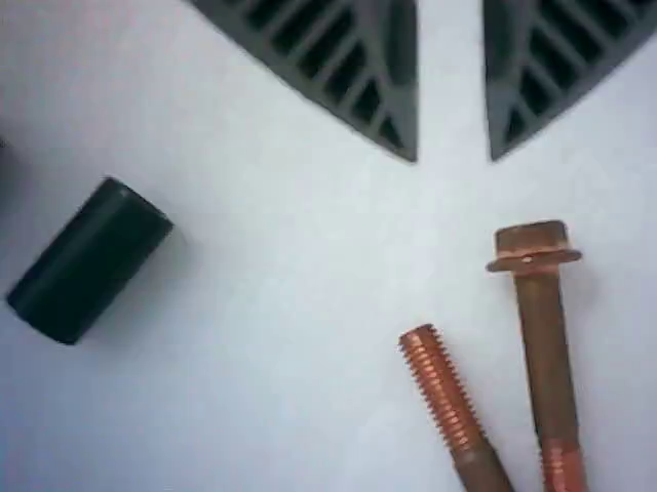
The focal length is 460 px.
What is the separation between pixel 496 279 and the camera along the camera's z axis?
0.228 m

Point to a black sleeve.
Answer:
(87, 259)

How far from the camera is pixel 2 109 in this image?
236 millimetres

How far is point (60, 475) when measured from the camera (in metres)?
0.248
